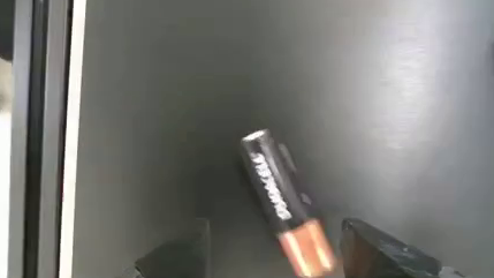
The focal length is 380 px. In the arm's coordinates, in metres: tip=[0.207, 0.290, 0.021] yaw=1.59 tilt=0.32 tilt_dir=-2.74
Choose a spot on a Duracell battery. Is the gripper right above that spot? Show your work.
Duracell battery: pixel (287, 203)
Where the gripper would land: (276, 216)
Offset right in the image ≈ 0.004 m
Offset up in the image ≈ 0.005 m
Image right, in the arm's axes = (cos(yaw), sin(yaw)) = (cos(1.59), sin(1.59)) = (-0.019, 1.000)
Image up, in the arm's axes = (-sin(yaw), cos(yaw)) = (-1.000, -0.019)
Move = offset right × image right + offset up × image up = 0.004 × (-0.019, 1.000) + 0.005 × (-1.000, -0.019) = (-0.005, 0.004) m
New position = tip + move = (0.207, 0.290) + (-0.005, 0.004) = (0.202, 0.294) m
Distance to move = √((-0.005)² + 0.004²) = 0.006 m
Lined up (within 0.02 m)? 0.006 < 0.02, so yes
